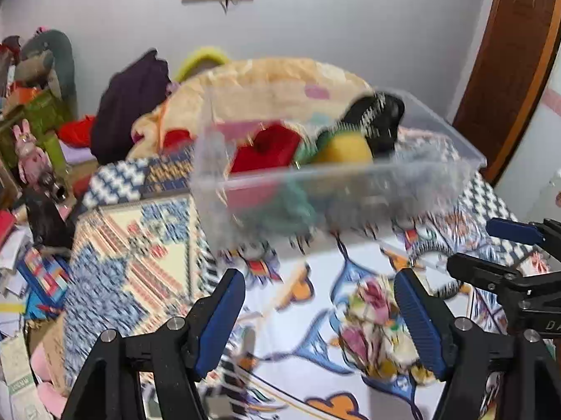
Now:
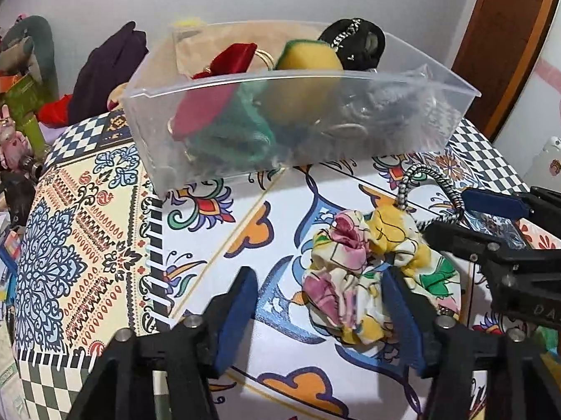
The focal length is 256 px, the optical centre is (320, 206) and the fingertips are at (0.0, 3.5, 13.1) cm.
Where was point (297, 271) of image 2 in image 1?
[333, 321]
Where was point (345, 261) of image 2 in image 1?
[374, 318]
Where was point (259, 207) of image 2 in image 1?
[301, 269]
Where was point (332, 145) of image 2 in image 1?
[357, 209]
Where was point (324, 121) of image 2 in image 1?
[353, 194]
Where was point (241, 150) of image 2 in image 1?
[284, 221]
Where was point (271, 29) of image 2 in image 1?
[300, 93]
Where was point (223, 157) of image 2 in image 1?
[269, 225]
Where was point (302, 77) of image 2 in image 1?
[341, 171]
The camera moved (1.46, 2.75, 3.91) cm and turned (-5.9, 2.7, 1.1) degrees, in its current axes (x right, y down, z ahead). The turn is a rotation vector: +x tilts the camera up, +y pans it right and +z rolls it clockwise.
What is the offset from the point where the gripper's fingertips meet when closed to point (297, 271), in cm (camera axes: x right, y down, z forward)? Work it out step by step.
Same point in image 1: (333, 321)
Lens distortion: small
Corrected for the turn = (333, 321) rotated by (5.9, -2.7, -1.1) degrees = (323, 290)
Parallax in x = 323 - 297 = 26 px
Pixels from centre = 323 - 320 = 3 px
Depth = (focal length * move right - pixels from centre * move ahead) / parallax = (256 * 1.46 - 3 * 3.91) / 26 = (373.76 - 11.73) / 26 = 362.03 / 26 = 13.9 cm
Right of the camera = (x - centre x) * depth / focal length = (297 - 320) * 13.9 / 256 = -1.2 cm
Down from the camera = (y - centre y) * depth / focal length = (271 - 206) * 13.9 / 256 = 3.5 cm
Offset = (right, down, depth) - fingertips = (-1.2, 3.5, 13.9) - (0.0, 3.5, 13.1) = (-1.2, 0.0, 0.8) cm
Would the fingertips close on that exact spot? maybe
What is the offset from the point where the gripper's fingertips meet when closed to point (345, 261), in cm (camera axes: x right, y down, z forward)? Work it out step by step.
Same point in image 1: (374, 318)
Lens distortion: too large to triangulate
Depth ~ 11.8 cm
Right of the camera = (x - centre x) * depth / focal length = (345 - 320) * 11.8 / 256 = 1.2 cm
Down from the camera = (y - centre y) * depth / focal length = (261 - 206) * 11.8 / 256 = 2.5 cm
Offset = (right, down, depth) - fingertips = (1.2, 2.5, 11.8) - (0.0, 3.5, 13.1) = (1.2, -1.0, -1.3) cm
Would the fingertips close on that exact spot? maybe
